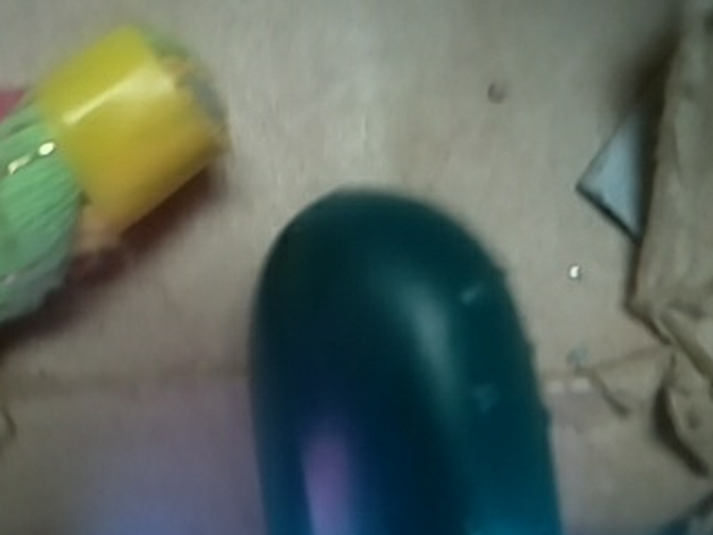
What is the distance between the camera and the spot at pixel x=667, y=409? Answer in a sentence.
The spot at pixel x=667, y=409 sits about 72 mm away.

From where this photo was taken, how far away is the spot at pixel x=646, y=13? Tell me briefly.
Approximately 74 mm.

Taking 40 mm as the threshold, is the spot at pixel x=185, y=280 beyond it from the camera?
Yes

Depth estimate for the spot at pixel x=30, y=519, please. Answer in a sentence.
It's 60 mm away.

